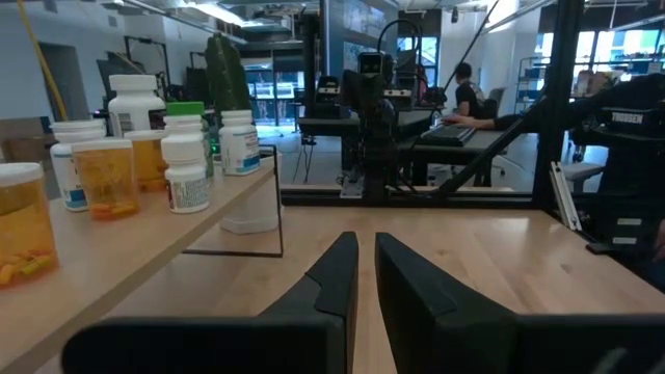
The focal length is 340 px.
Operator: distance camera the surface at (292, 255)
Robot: 541 mm
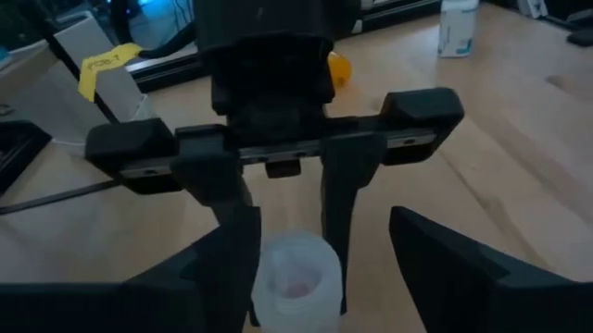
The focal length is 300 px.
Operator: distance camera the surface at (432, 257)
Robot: 78 mm
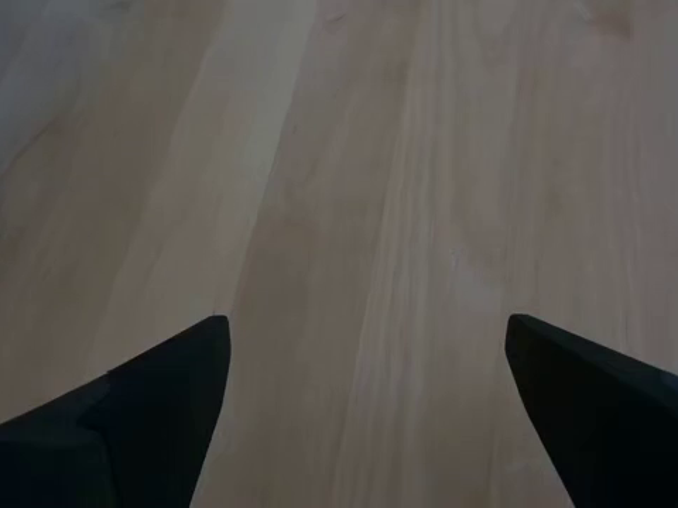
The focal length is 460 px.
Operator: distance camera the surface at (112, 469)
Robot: 60 mm
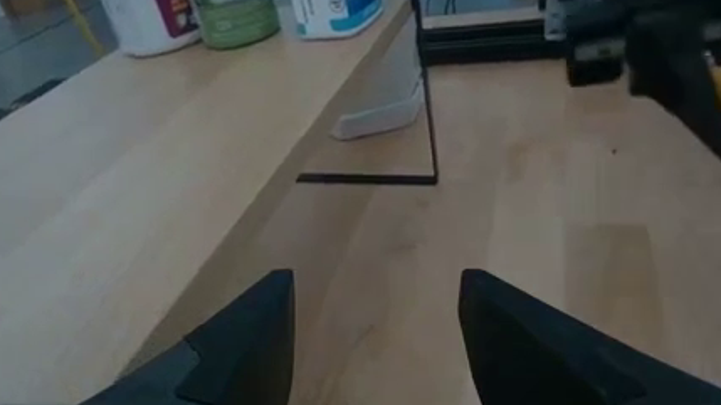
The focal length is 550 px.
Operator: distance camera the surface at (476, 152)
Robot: 454 mm
